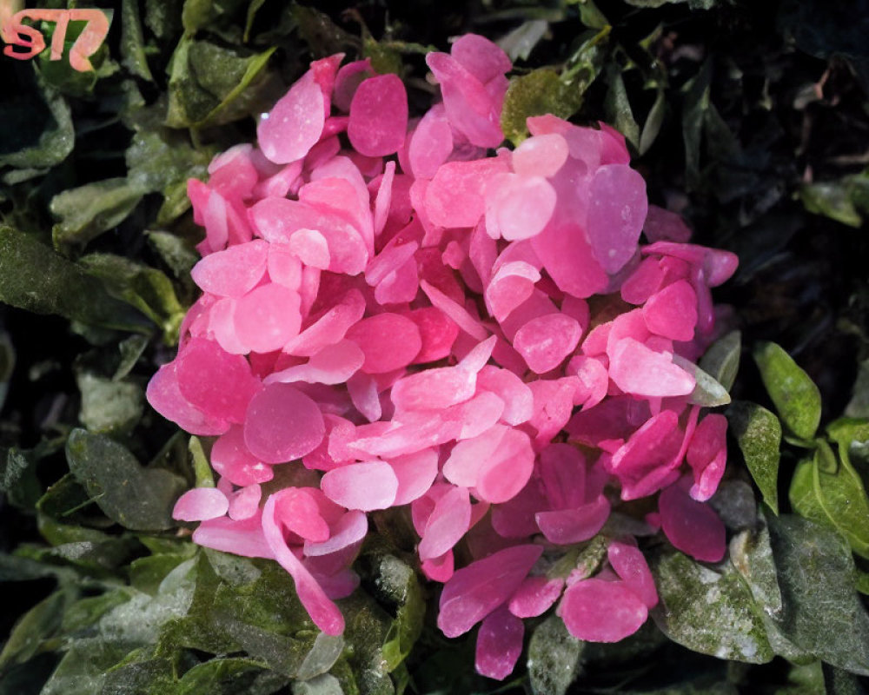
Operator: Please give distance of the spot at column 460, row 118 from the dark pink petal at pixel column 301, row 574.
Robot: 9.3 cm
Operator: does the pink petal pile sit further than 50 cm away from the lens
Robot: nope
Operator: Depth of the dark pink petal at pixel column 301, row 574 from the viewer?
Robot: 25.0 cm
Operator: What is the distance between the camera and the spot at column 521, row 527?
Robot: 26.0 cm
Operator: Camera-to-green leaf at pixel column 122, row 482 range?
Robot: 27.3 cm
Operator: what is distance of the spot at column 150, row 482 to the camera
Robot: 27.5 cm
